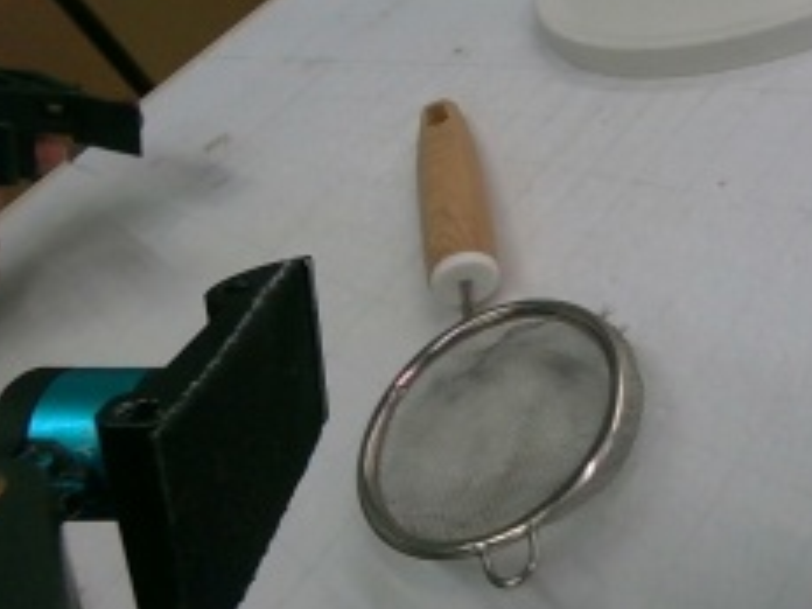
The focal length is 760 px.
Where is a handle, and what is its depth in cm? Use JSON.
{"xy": [463, 264], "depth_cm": 21.3}
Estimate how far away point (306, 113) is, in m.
0.401
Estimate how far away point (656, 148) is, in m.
0.243
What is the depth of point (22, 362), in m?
0.337
